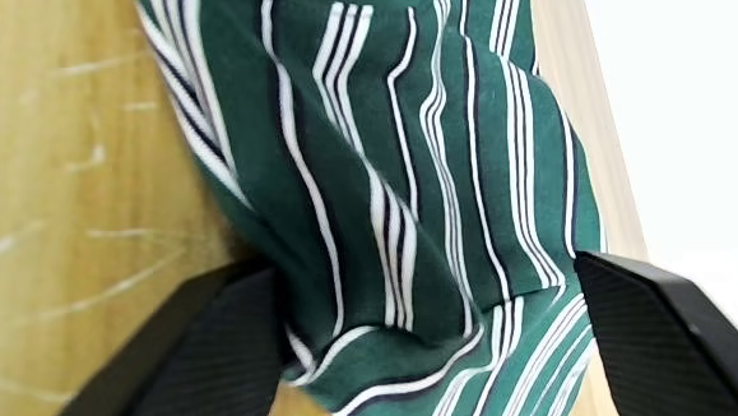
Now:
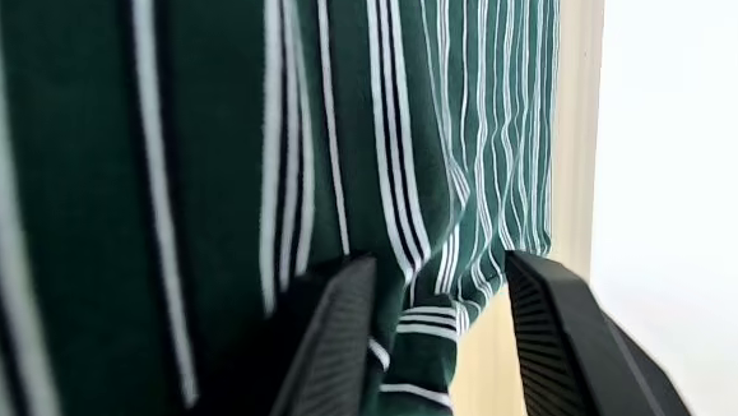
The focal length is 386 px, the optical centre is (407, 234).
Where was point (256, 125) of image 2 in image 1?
moved
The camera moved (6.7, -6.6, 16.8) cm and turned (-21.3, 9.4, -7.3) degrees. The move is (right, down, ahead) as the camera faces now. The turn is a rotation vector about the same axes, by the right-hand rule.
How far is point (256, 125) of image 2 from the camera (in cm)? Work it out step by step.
Match in image 1: it moved, so can't triangulate
Estimated depth ≈ 6.9 cm
